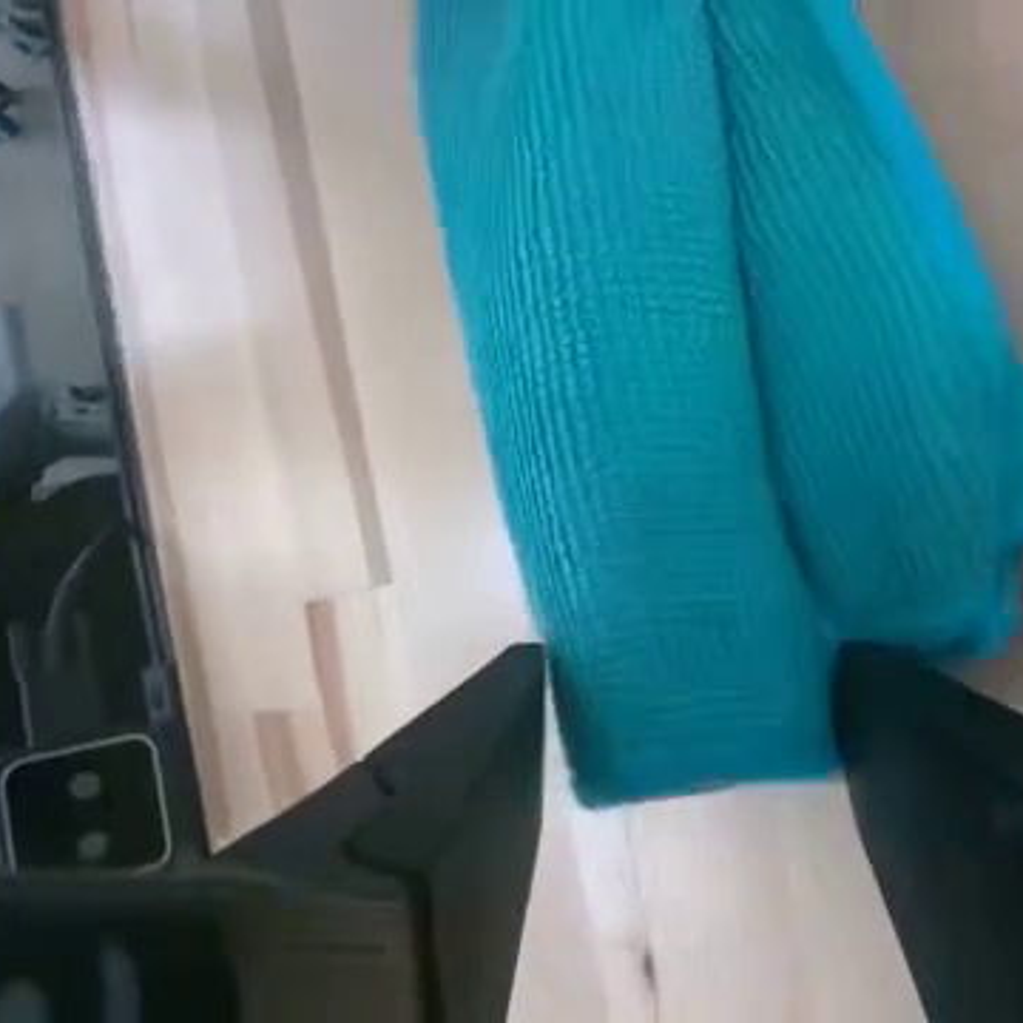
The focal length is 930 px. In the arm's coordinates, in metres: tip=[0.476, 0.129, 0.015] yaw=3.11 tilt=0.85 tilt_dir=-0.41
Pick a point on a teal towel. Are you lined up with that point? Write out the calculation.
Teal towel: at (791, 458)
Where the gripper would land if lowered vertically: (692, 672)
Offset right in the image: about 0.007 m
Offset up in the image: about 0.025 m
Image right, in the arm's axes = (cos(yaw), sin(yaw)) = (cos(3.11), sin(3.11)) = (-1.000, 0.032)
Image up, in the arm's axes = (-sin(yaw), cos(yaw)) = (-0.032, -1.000)
Move = offset right * image right + offset up * image up = 0.007 * (-1.000, 0.032) + 0.025 * (-0.032, -1.000) = (-0.008, -0.025) m
Target = tip + move = (0.476, 0.129) + (-0.008, -0.025) = (0.468, 0.104) m
Length of the move = sqrt((-0.008)^2 + (-0.025)^2) = 0.026 m
Lined up (within 0.02 m)? 0.026 >= 0.02, so no
